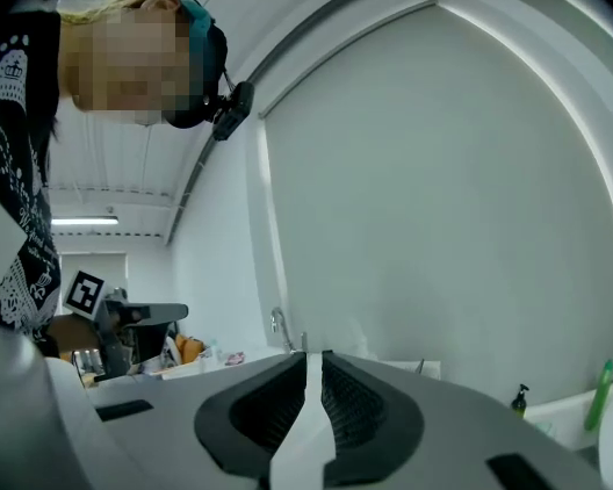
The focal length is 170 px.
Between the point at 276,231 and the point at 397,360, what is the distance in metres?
0.950

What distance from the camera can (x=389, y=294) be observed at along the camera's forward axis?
627mm

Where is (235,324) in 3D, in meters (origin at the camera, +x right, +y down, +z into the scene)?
(-0.505, 0.549, 1.109)

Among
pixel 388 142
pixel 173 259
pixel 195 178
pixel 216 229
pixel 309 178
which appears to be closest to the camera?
pixel 388 142

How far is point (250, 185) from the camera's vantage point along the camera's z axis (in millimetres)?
1083

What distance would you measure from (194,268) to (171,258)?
8.492 feet

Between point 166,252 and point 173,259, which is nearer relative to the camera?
point 173,259

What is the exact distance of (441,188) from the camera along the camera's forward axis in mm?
520

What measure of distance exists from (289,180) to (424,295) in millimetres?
945

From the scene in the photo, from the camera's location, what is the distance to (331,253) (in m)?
0.829

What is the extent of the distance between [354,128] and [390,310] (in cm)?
85.5

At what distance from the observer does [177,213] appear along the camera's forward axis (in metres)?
2.694

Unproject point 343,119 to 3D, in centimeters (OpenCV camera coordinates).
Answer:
(18.6, -67.0, 82.1)

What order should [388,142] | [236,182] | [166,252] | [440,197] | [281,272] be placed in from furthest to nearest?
[166,252]
[236,182]
[281,272]
[388,142]
[440,197]

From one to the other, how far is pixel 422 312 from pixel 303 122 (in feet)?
4.003

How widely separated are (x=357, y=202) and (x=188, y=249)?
2.309 m

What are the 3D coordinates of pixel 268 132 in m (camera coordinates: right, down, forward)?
(-0.304, -0.900, 1.284)

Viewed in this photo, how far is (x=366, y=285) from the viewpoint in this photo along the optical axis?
69.7 cm

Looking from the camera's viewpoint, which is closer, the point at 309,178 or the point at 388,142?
the point at 388,142

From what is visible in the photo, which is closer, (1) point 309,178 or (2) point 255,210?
(1) point 309,178

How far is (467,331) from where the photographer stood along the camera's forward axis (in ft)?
1.380

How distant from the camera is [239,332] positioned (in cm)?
106.5

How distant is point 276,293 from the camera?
0.989 m
